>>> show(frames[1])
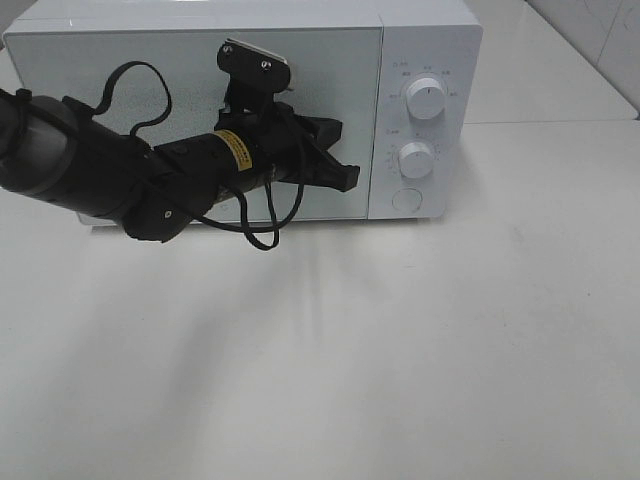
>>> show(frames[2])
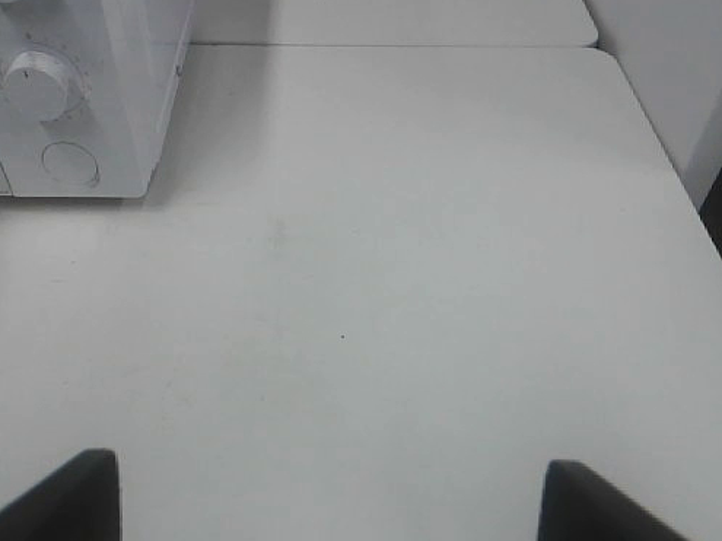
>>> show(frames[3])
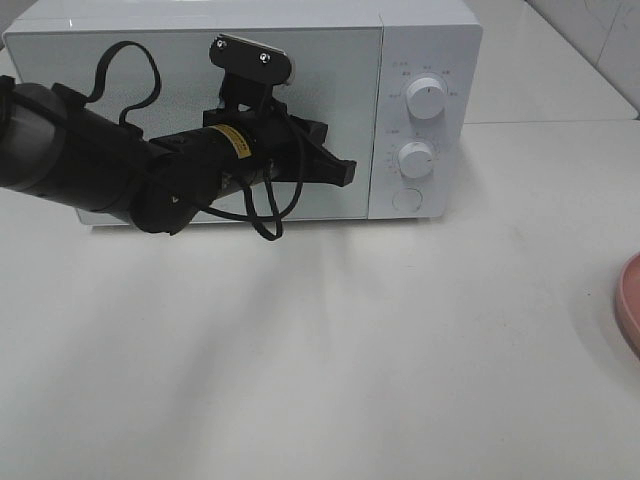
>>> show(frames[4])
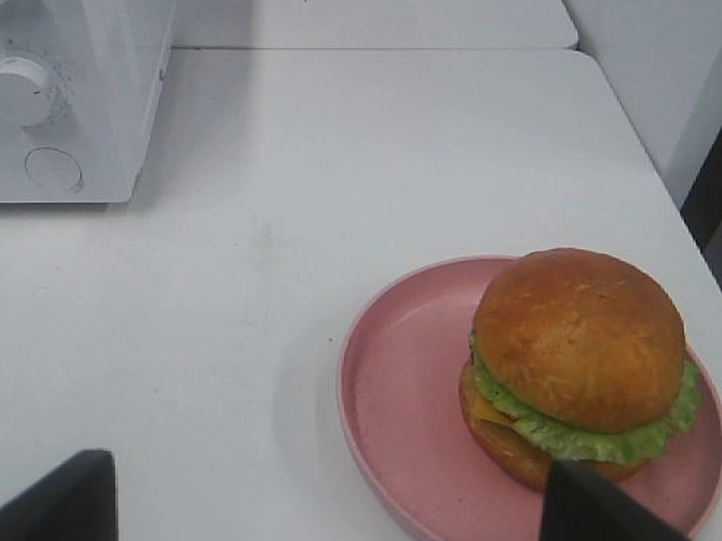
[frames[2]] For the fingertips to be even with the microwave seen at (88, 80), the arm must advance 36.3 cm.
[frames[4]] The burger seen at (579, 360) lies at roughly 33.5 cm from the camera.
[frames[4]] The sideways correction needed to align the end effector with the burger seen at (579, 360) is 11.5 cm right.
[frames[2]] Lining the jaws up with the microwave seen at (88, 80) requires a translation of 14.2 cm left and 4.7 cm up.
